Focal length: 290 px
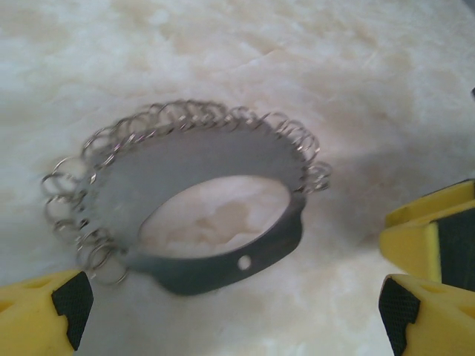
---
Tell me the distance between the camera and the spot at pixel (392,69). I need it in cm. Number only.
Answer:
35.8
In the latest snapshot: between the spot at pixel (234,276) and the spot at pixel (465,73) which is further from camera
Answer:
spot at pixel (465,73)
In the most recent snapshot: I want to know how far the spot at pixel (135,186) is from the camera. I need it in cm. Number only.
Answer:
19.0
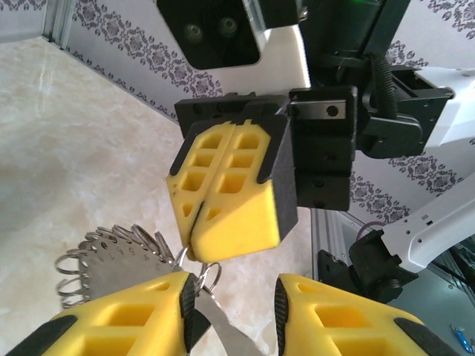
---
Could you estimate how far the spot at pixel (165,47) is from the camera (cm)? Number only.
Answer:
66.0
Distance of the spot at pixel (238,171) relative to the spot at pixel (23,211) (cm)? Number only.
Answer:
33.0
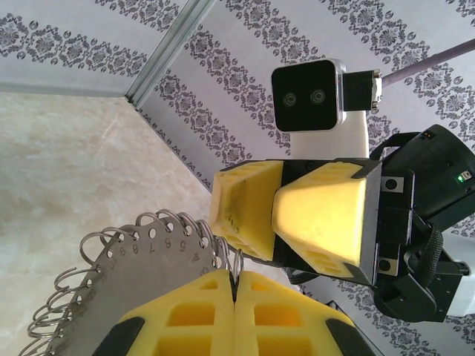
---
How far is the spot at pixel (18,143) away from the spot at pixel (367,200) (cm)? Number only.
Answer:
45.6
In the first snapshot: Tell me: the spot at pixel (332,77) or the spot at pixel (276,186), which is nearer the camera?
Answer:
spot at pixel (276,186)
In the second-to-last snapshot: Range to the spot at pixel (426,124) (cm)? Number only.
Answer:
23.2
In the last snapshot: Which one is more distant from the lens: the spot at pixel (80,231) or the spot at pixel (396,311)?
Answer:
spot at pixel (80,231)
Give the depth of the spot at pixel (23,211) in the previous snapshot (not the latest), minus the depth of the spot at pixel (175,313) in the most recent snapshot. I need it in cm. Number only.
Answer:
26.7
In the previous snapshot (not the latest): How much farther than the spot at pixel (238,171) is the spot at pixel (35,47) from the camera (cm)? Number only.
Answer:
45.5
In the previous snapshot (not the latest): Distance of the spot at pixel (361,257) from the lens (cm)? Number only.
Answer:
45.2
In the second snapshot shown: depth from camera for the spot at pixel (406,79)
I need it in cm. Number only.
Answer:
25.5
